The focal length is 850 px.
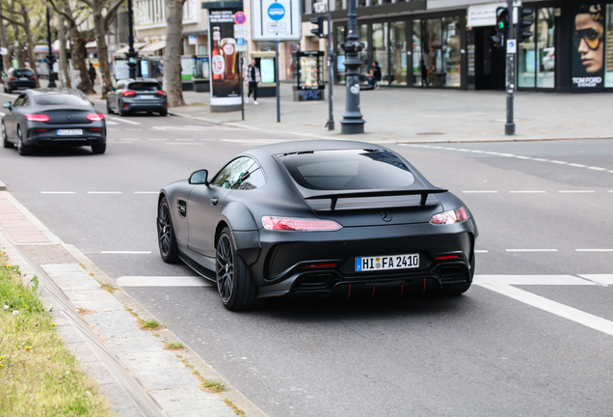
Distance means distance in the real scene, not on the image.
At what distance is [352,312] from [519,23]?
16.9m

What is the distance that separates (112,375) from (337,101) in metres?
35.4

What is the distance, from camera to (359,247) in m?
5.97

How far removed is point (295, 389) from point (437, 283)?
1.85m

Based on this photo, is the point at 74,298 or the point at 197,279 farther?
the point at 197,279

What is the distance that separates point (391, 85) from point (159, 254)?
42.4 metres

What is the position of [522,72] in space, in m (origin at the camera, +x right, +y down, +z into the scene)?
(10.05, -6.29, 39.69)

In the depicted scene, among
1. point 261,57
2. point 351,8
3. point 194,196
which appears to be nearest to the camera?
point 194,196

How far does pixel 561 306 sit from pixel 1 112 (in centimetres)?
3403

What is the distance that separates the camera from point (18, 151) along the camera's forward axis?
20.5 m

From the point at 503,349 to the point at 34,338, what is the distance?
288 centimetres

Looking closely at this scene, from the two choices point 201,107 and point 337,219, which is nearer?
point 337,219

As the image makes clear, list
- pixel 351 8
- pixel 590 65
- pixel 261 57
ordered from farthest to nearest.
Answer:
pixel 261 57, pixel 590 65, pixel 351 8

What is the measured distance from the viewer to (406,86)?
159 feet

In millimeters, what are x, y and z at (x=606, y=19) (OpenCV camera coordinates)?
(12591, -7902, 35844)

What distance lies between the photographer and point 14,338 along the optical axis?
486cm

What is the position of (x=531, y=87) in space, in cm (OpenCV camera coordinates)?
(1031, -554, 3916)

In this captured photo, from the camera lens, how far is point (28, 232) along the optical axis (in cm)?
934

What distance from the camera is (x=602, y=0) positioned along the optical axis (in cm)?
3562

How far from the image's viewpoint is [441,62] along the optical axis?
4525 cm

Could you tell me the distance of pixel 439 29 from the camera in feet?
148

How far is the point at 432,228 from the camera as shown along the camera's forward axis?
6.17m

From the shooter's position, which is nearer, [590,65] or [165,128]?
[165,128]
